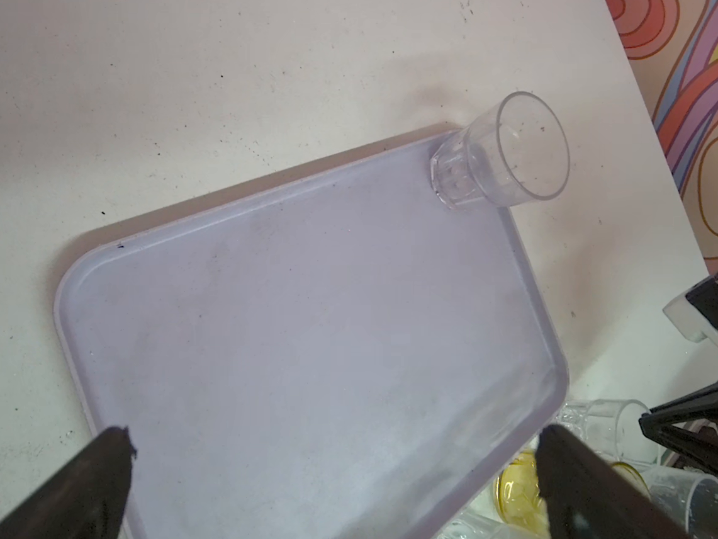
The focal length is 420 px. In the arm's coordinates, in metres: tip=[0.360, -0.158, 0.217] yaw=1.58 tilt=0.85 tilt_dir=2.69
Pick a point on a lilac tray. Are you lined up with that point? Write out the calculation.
Lilac tray: pixel (315, 347)
Spot straight below the gripper: (185, 382)
Gap right in the image ≈ 0.090 m
Gap up in the image ≈ 0.019 m
Image right, in the arm's axes = (cos(yaw), sin(yaw)) = (cos(1.58), sin(1.58)) = (-0.009, 1.000)
Image up, in the arm's axes = (-sin(yaw), cos(yaw)) = (-1.000, -0.009)
Move = gap right × image right + gap up × image up = 0.090 × (-0.009, 1.000) + 0.019 × (-1.000, -0.009) = (-0.020, 0.090) m
Target = tip + move = (0.360, -0.158) + (-0.020, 0.090) = (0.340, -0.068) m
Length of the move = √((-0.020)² + 0.090²) = 0.092 m
Lined up (within 0.02 m)? 0.092 ≥ 0.02, so no
